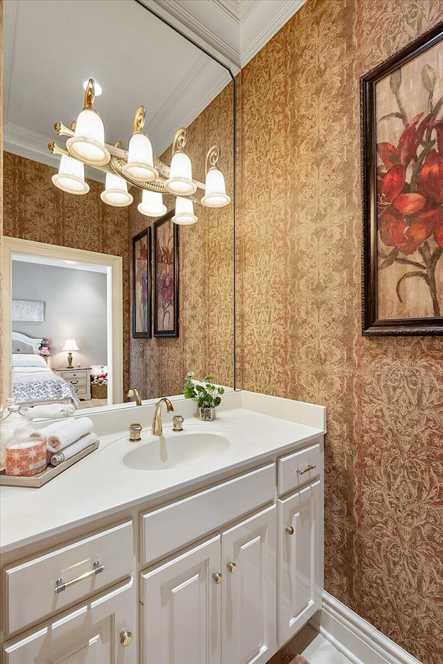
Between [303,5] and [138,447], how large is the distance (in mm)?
2025

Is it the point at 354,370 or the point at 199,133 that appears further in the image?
the point at 199,133

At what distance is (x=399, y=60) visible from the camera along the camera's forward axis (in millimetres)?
1125

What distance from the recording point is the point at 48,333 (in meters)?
1.15

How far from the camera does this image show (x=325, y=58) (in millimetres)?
1361

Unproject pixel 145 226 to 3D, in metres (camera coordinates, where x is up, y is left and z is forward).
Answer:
(0.47, 0.34, 1.42)

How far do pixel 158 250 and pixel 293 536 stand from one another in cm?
131

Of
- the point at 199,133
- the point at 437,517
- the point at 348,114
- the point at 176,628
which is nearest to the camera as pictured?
the point at 176,628

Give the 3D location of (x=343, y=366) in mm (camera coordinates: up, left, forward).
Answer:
(-141, -502, 1312)

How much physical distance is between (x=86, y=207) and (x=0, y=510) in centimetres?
105

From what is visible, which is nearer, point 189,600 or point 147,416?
point 189,600

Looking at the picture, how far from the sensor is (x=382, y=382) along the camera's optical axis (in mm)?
1192

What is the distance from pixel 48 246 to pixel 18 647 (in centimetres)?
112

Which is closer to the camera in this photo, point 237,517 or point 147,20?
point 237,517

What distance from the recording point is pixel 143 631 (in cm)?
83

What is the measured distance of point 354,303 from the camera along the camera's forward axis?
1272 millimetres

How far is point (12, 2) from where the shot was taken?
1.10 m

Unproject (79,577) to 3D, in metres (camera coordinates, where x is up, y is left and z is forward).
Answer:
(-0.55, 0.32, 0.72)

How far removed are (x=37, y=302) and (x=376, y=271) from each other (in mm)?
1237

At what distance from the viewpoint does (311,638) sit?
1373 millimetres

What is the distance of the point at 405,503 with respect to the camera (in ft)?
3.74

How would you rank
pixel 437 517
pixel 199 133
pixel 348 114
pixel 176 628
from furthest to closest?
pixel 199 133 > pixel 348 114 > pixel 437 517 > pixel 176 628

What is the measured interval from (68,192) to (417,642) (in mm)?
2051
